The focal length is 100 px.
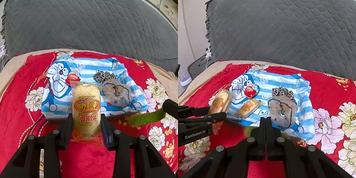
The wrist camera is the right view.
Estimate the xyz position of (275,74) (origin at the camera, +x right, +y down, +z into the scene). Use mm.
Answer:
(37, -62, 431)

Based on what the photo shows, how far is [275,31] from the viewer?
1.782 ft

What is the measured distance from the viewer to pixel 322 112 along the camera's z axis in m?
0.309

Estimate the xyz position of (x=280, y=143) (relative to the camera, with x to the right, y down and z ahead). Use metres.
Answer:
(0.012, 0.045, 0.073)

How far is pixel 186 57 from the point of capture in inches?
44.16

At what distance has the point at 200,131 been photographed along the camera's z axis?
103mm

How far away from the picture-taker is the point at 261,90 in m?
0.434

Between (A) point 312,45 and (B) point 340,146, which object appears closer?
(B) point 340,146

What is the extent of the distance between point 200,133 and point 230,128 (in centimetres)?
21.9

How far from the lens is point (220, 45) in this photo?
69.8cm

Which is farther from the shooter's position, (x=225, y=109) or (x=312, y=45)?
(x=312, y=45)

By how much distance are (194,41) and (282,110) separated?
1584 mm

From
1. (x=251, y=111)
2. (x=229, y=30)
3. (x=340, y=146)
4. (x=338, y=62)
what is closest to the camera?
(x=340, y=146)

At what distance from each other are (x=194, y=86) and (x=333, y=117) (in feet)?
2.377

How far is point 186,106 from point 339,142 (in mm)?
430

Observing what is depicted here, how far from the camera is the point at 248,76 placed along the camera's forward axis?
453mm

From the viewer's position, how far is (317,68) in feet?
1.882

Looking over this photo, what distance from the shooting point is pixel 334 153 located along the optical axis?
7.32 inches

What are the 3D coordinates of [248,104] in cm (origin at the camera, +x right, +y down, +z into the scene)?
(-6.6, 5.5, 34.2)

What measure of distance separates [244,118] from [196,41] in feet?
4.807

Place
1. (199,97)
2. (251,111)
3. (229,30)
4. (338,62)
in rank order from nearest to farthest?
(251,111) < (199,97) < (338,62) < (229,30)

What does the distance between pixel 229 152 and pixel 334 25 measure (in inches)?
27.28

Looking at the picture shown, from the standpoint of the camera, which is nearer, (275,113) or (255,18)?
(275,113)
